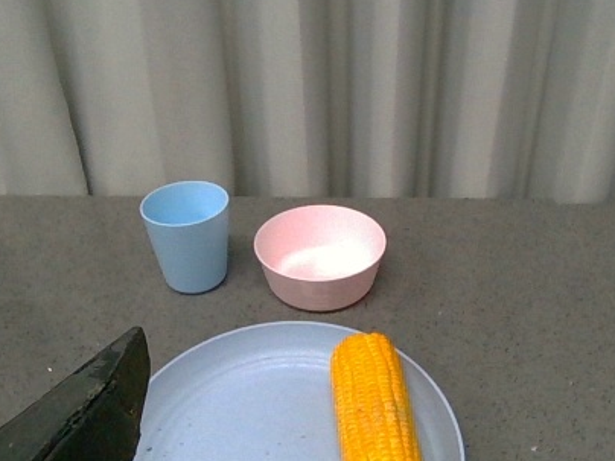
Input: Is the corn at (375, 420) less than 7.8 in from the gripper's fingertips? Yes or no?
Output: No
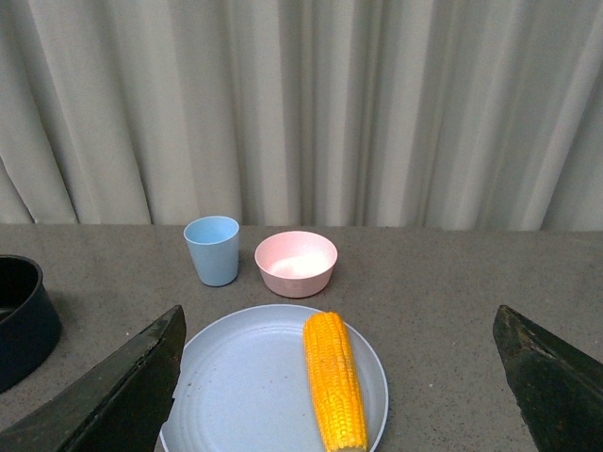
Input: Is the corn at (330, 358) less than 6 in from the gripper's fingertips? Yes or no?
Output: No
